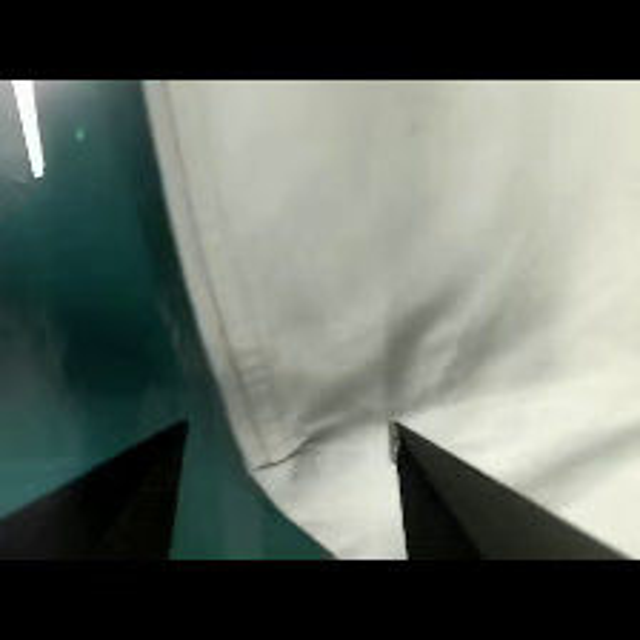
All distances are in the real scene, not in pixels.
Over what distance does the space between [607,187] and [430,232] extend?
1.77 inches

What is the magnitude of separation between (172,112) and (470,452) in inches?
4.93

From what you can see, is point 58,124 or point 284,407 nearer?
point 58,124

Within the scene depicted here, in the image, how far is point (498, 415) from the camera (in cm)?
19.5

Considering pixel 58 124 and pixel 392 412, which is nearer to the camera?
pixel 58 124

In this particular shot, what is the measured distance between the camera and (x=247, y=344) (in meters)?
0.17

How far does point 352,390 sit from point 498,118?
0.07 m

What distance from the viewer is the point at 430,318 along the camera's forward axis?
0.17m

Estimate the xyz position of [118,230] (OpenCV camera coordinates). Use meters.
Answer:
(-0.038, -0.022, 0.146)

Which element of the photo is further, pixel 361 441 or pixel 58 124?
pixel 361 441

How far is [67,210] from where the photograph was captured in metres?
0.14

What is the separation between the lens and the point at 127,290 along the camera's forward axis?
15.4 centimetres

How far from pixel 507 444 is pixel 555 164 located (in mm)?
83

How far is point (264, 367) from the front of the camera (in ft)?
0.56

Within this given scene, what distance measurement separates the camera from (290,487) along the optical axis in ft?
0.63

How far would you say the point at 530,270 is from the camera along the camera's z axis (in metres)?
0.17

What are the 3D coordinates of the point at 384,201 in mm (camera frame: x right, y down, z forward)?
(19, -29, 155)

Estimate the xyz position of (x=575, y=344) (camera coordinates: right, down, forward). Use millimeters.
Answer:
(76, 4, 187)

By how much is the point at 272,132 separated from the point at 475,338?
78 mm

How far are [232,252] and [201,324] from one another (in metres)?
0.02

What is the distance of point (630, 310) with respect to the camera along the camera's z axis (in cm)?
18.5
